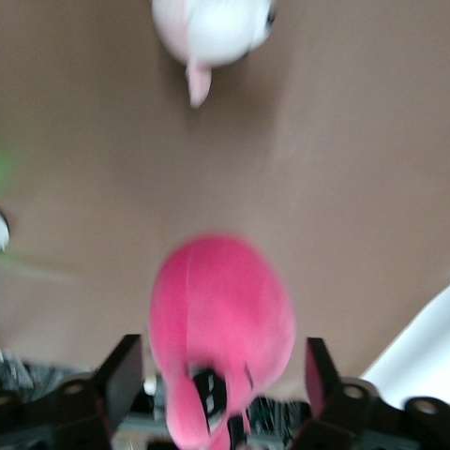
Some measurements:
Lateral shift needed to align the end effector with the pink toy at (223, 325)? (in millimetres)

Left 7 millimeters.

Along the gripper's pointing direction, how far is the fingertip plane from the pink toy at (223, 325)? (in millimetres)

Roughly 100 millimeters.

